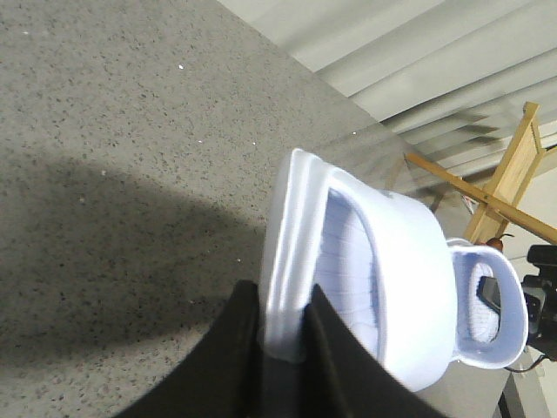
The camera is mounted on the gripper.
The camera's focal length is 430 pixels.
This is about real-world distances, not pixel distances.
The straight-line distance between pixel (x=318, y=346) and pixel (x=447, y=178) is 89 cm.
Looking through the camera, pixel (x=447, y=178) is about 90 cm away.
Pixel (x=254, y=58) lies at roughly 49 cm from the camera.
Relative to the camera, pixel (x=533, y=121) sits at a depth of 90 cm.
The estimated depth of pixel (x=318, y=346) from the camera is 8 cm.
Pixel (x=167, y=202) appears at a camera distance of 31 cm.
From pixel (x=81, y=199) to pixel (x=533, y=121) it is 93 cm.
